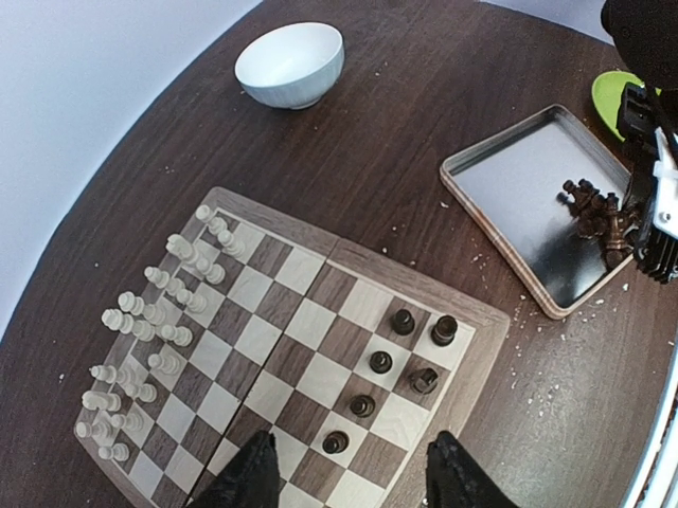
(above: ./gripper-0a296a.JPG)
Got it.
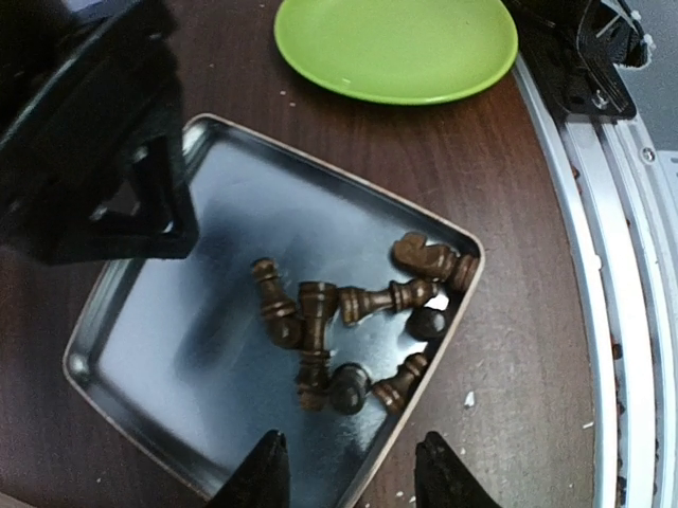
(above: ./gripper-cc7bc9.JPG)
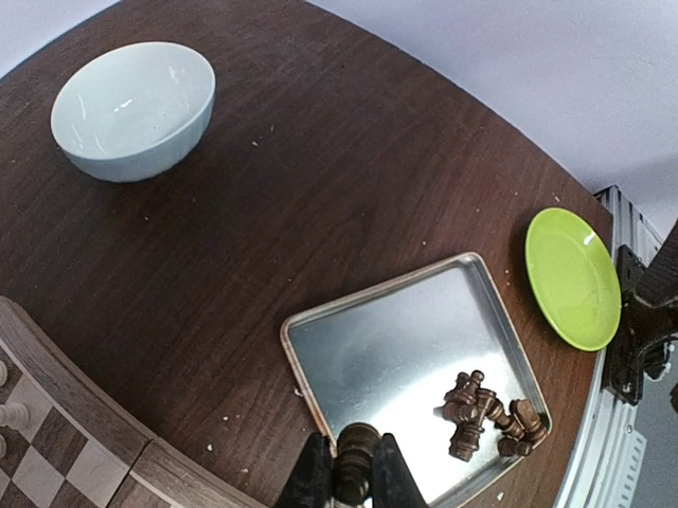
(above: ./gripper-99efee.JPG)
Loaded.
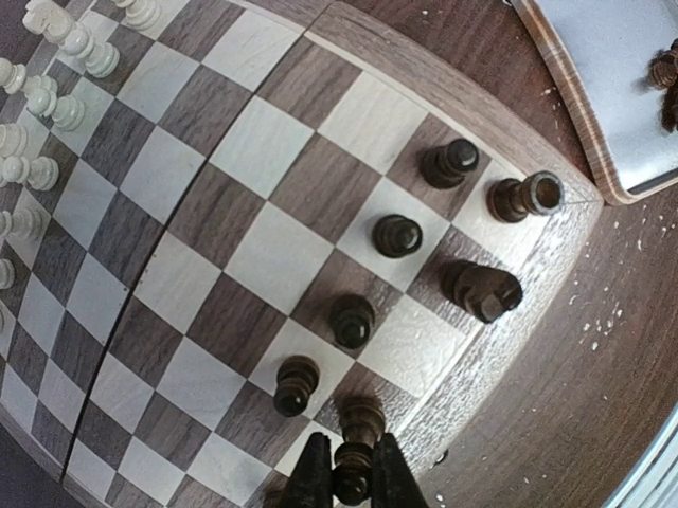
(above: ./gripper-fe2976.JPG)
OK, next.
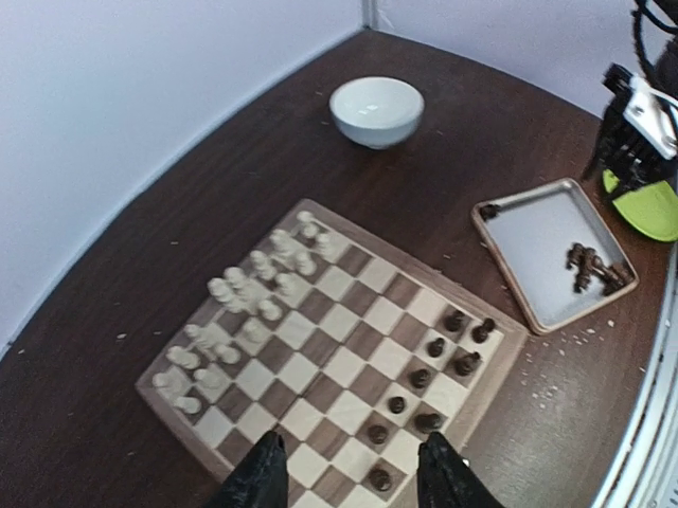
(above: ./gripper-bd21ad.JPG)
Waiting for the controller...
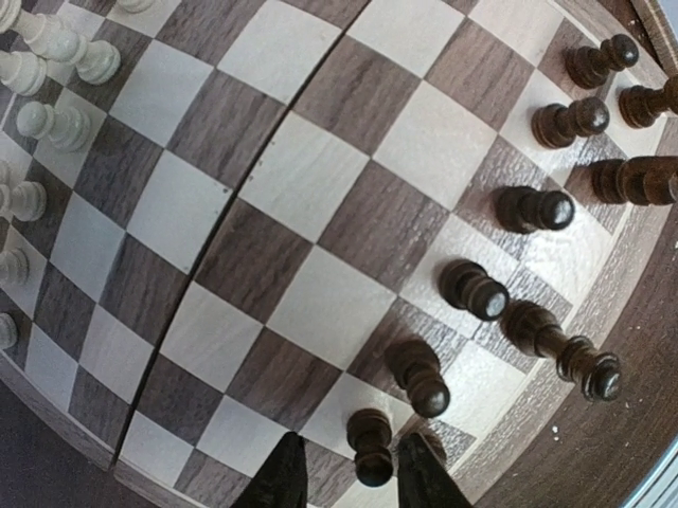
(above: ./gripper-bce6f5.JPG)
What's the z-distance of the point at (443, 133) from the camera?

about 10.2 centimetres

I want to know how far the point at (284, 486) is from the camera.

about 6.6 centimetres

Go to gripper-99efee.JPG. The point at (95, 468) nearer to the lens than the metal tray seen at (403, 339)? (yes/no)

yes

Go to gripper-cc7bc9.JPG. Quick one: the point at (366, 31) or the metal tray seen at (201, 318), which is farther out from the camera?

the point at (366, 31)

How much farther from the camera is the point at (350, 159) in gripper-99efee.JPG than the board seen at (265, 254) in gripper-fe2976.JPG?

17.1 centimetres

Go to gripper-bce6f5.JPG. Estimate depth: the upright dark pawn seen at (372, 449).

about 9.7 centimetres

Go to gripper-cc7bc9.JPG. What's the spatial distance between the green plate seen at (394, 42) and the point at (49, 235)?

about 20.5 centimetres

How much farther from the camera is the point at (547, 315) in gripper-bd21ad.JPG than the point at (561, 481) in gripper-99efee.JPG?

10.1 centimetres

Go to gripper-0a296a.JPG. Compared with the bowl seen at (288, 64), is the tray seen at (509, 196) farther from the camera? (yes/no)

no

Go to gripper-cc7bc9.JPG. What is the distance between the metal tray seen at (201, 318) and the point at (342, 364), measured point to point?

about 7.2 centimetres

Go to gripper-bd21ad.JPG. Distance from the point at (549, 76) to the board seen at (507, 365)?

about 58.4 centimetres

